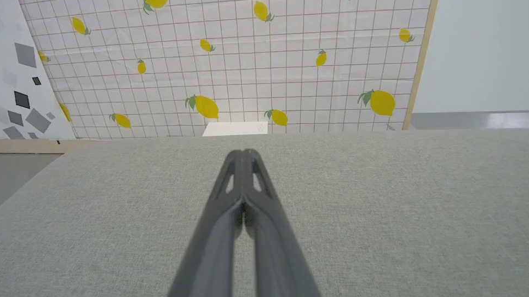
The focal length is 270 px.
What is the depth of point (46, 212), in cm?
31.3
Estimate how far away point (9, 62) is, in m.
0.999
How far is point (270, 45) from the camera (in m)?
0.855
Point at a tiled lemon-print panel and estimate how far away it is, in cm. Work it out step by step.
Pixel: (234, 56)
Endpoints: (44, 66), (421, 41)
Span in the image = sqrt((421 - 44)^2 + (66 - 41)^2) = 378 px
Actual span: about 128.8 cm
Depth = focal length * actual span / span in the image = 270 * 128.8 / 378 = 92.0 cm
